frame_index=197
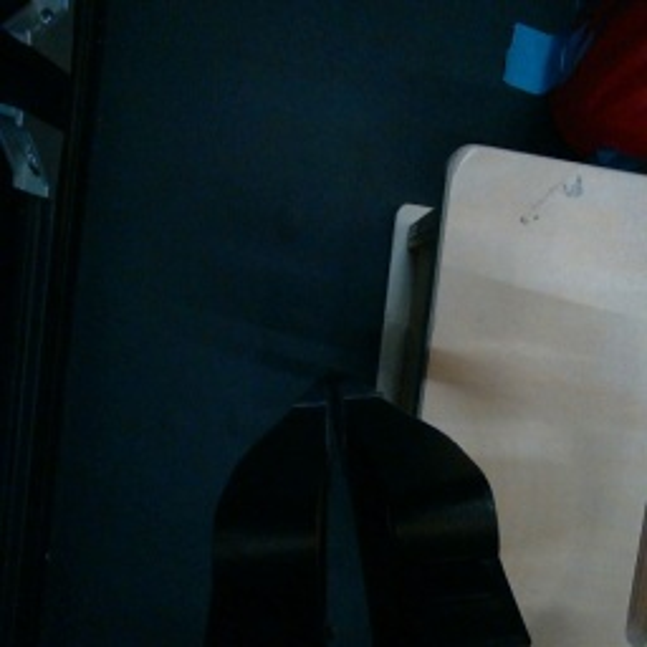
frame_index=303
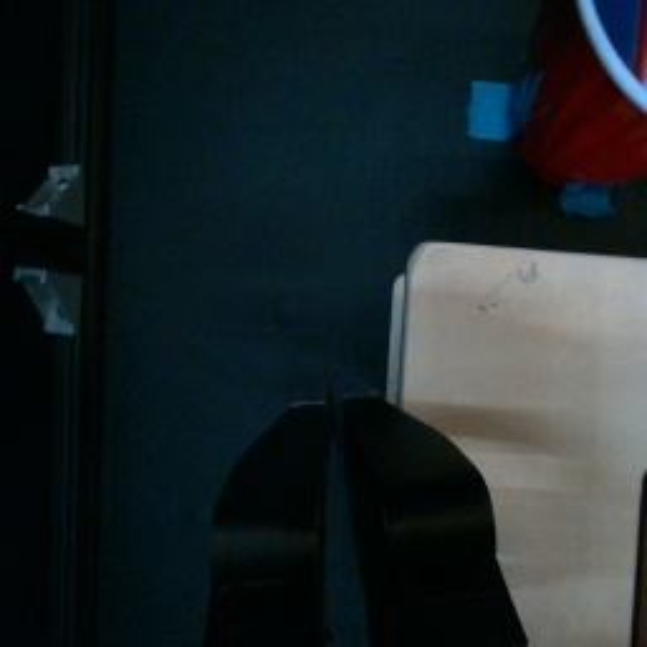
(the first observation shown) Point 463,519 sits 71 millimeters from the camera.
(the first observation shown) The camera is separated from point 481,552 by 71 millimeters.
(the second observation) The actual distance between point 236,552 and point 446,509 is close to 38 millimeters.
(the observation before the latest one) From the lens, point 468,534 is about 71 millimeters away.
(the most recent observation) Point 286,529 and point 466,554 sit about 32 millimeters from each other.
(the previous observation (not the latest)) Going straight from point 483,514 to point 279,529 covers 37 millimeters.
